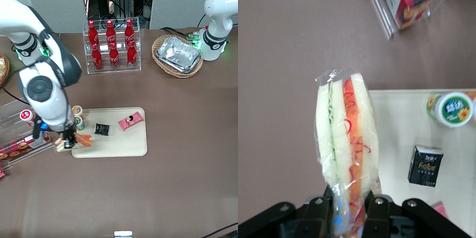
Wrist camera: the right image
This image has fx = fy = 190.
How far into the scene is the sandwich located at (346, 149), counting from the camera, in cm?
15.2cm.

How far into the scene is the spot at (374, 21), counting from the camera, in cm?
36.6cm.

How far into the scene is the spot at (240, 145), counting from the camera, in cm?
43.3cm.

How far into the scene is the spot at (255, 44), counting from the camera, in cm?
39.6cm.

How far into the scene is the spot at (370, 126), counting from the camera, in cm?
16.3cm.

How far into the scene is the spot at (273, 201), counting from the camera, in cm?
44.7cm.

